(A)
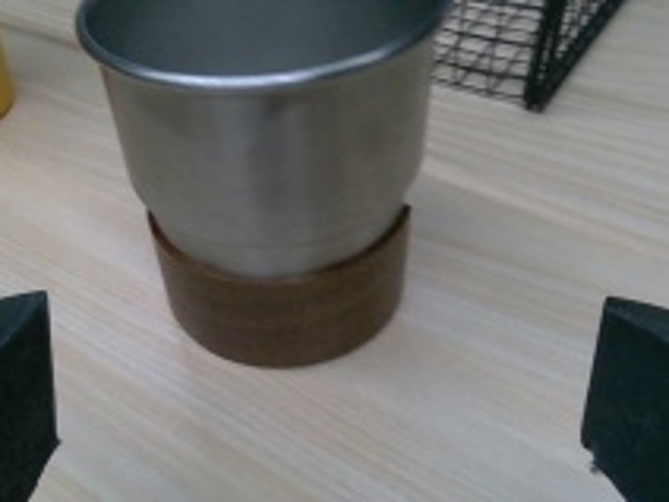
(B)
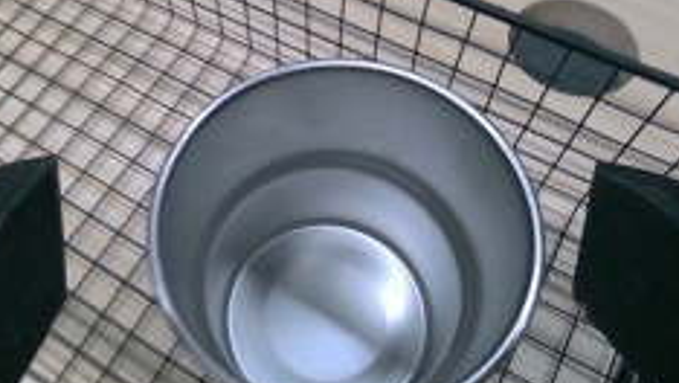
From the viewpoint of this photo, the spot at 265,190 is 17 cm away.
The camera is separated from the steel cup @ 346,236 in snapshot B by 18 cm.
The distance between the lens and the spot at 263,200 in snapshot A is 14 cm.
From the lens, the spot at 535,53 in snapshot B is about 25 cm away.
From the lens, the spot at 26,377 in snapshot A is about 8 cm away.
